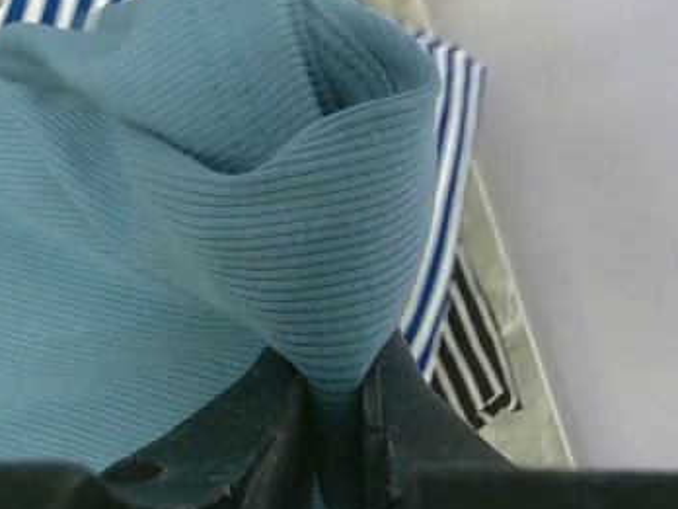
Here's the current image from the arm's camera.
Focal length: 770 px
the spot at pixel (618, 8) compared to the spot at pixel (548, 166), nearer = the spot at pixel (618, 8)
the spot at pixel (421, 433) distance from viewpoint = 0.09 m
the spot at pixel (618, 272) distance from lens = 0.35 m
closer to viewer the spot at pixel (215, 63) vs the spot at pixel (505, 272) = the spot at pixel (215, 63)
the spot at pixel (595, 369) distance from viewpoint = 0.38 m
